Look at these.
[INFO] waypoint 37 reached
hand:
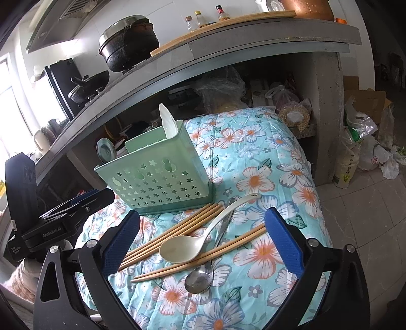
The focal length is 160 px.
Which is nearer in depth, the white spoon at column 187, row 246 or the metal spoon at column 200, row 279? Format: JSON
{"value": "metal spoon"}
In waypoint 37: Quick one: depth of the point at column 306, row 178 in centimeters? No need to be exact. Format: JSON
{"value_cm": 23}
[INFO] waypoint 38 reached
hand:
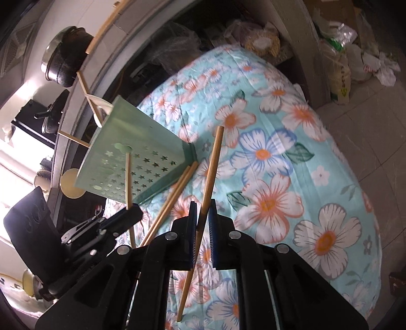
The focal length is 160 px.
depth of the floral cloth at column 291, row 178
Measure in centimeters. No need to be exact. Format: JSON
{"value_cm": 13}
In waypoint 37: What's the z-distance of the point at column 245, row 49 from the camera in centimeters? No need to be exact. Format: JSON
{"value_cm": 34}
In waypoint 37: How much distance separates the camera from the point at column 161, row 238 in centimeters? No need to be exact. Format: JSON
{"value_cm": 25}
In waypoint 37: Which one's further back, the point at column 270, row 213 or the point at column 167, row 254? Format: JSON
{"value": "point at column 167, row 254"}
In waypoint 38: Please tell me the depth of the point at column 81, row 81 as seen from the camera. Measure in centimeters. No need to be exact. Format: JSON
{"value_cm": 15}
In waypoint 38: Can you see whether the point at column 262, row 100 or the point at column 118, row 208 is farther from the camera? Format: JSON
{"value": "point at column 118, row 208"}
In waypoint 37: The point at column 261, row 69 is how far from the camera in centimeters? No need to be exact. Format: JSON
{"value_cm": 75}
